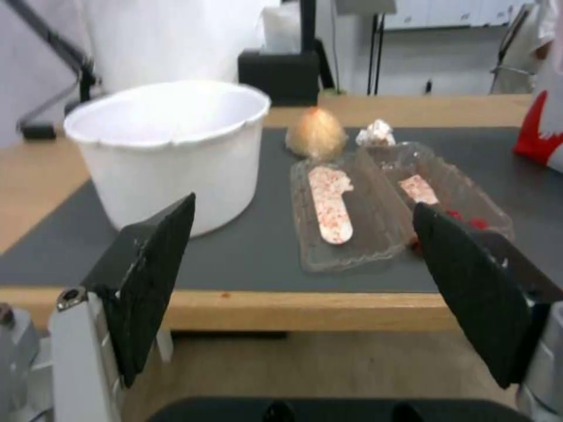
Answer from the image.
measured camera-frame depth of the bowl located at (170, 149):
25 cm.
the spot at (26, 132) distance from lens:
54 cm.
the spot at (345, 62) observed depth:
298 cm.
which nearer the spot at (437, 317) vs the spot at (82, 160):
The spot at (437, 317).
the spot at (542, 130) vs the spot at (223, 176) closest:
The spot at (223, 176).
